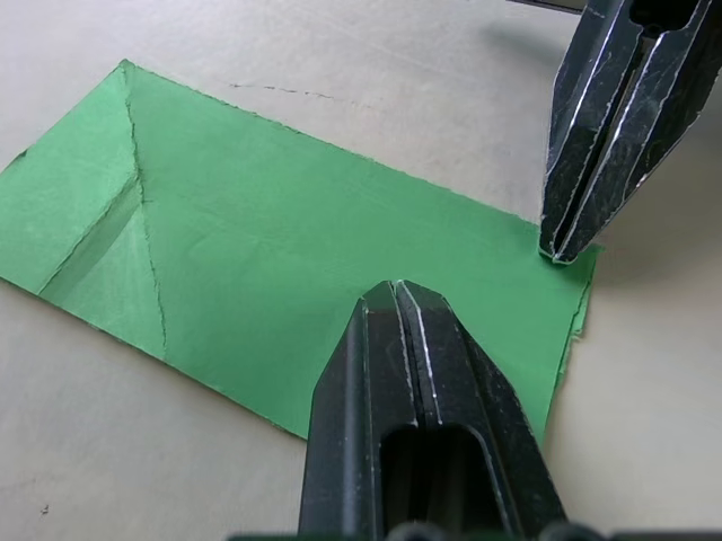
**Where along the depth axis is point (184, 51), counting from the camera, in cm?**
14.8

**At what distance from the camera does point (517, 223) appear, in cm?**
11.3

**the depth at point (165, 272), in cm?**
10.4

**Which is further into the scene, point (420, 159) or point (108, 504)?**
point (420, 159)

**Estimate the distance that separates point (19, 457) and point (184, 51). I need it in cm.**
12.6

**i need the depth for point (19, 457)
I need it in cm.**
8.9

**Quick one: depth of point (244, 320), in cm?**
9.9

